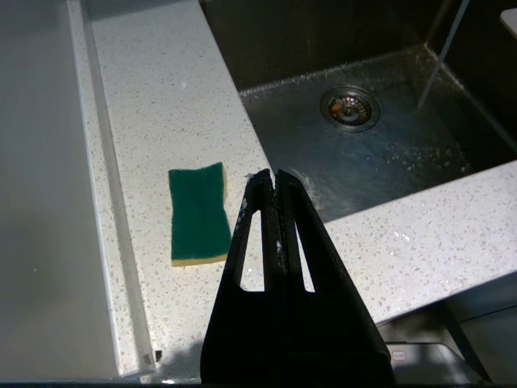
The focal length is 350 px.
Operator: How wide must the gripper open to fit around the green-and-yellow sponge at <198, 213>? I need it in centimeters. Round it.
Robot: 5 centimeters
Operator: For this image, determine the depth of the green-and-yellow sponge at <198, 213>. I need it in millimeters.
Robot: 338 millimeters
